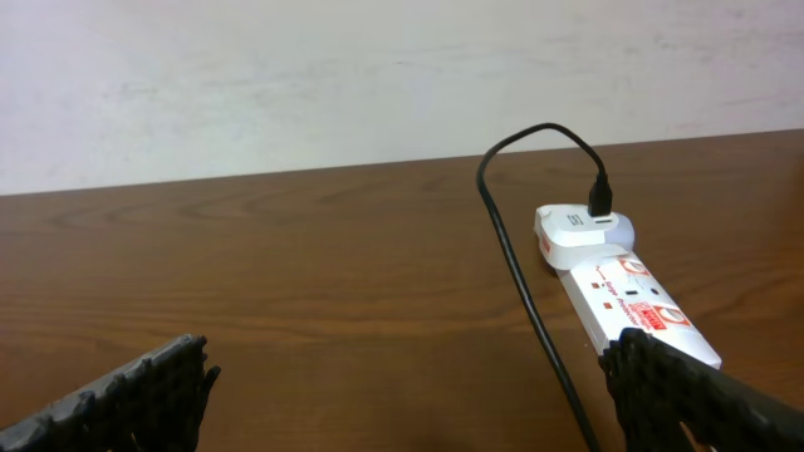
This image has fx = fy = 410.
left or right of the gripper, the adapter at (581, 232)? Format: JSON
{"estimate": "right"}
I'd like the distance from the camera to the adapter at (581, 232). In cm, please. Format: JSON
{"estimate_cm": 32.7}
